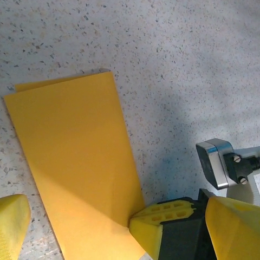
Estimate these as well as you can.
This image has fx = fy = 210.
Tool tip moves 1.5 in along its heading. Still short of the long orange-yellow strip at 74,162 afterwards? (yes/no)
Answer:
Yes.
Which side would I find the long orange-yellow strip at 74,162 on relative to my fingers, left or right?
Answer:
It's left for the long orange-yellow strip at 74,162.
